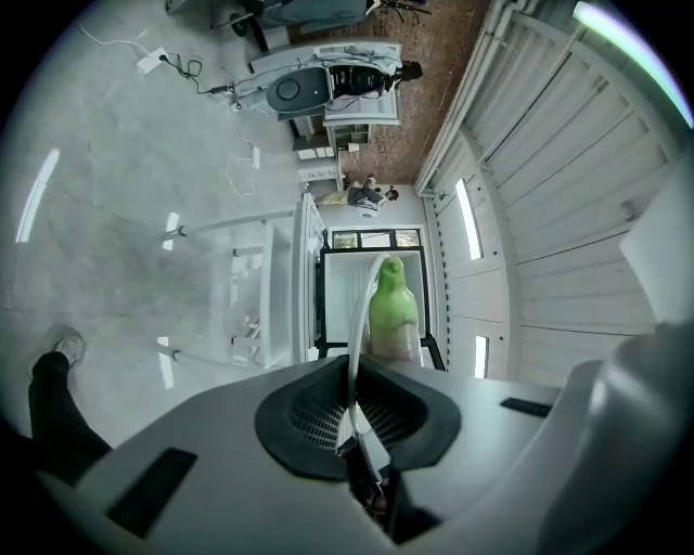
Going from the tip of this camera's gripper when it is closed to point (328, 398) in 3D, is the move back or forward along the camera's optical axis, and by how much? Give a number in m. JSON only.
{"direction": "back", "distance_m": 0.027}

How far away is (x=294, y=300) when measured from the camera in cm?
57.7

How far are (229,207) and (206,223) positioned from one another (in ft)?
1.786

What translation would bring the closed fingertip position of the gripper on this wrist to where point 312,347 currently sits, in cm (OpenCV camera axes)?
(-15.8, 24.3, 52.4)

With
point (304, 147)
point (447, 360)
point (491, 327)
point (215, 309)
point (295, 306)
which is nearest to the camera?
point (295, 306)

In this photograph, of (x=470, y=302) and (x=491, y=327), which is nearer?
(x=491, y=327)

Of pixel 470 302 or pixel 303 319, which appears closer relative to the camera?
pixel 303 319

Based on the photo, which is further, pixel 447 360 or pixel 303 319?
pixel 447 360

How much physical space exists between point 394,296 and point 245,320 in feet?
5.054

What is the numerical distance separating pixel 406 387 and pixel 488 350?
2547mm

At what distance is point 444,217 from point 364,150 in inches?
88.75

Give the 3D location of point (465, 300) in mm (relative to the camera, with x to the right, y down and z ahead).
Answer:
(2171, 469, 2663)

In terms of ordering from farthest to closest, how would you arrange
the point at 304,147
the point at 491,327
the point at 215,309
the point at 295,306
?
the point at 304,147 → the point at 491,327 → the point at 215,309 → the point at 295,306

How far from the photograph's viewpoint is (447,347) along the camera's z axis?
3250 millimetres

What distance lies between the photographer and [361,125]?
2202mm

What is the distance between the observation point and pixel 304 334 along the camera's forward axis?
0.566 metres

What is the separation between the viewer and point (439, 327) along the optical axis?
332.7 centimetres

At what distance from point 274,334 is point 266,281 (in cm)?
25.8

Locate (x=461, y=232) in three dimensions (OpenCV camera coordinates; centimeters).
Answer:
(213.6, -82.7, 271.4)

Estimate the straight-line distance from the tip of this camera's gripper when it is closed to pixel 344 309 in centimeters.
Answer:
80.3

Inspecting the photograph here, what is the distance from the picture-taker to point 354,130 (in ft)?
7.549

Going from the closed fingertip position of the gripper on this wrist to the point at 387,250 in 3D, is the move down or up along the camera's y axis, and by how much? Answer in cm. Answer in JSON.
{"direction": "up", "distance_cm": 16.5}

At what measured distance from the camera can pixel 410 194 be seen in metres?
3.850

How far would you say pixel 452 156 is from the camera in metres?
2.476

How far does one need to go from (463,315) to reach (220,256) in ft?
12.116

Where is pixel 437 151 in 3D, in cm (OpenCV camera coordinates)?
(166.4, -235.8, 242.6)

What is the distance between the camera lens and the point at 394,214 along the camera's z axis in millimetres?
3836
